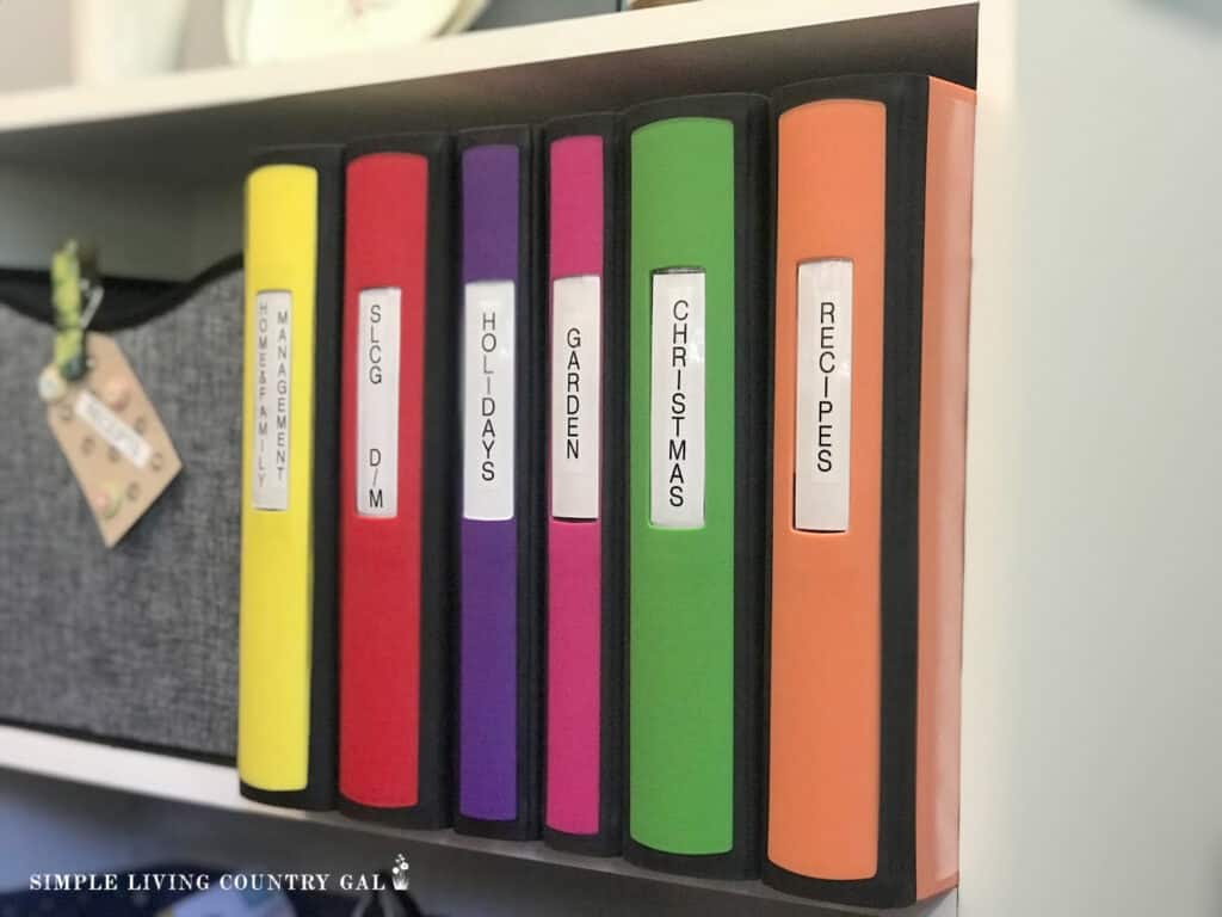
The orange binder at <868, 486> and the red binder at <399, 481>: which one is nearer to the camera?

orange binder

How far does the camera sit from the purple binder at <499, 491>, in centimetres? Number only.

73.1

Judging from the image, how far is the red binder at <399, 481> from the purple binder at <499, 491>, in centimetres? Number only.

4.5

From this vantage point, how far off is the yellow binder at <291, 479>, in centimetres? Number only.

76.6

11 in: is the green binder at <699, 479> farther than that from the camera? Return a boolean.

True

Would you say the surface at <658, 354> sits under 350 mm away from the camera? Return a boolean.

False

